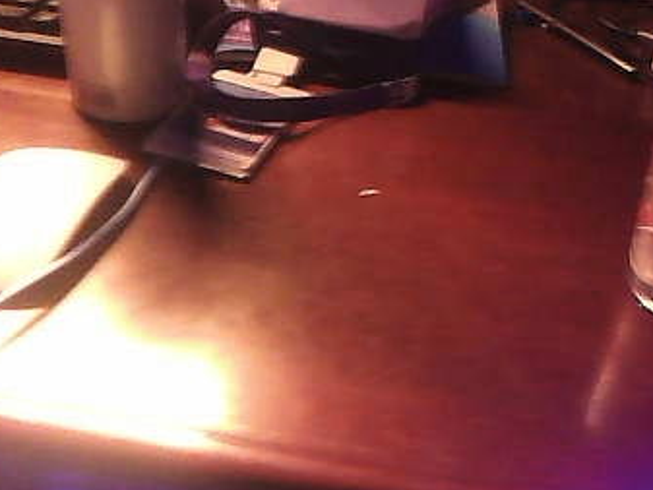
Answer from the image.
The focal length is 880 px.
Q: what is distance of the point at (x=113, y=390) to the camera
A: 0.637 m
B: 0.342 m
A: B: 0.342 m
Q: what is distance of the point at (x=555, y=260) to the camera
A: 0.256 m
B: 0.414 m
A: B: 0.414 m
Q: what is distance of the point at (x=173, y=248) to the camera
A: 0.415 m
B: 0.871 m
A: A: 0.415 m
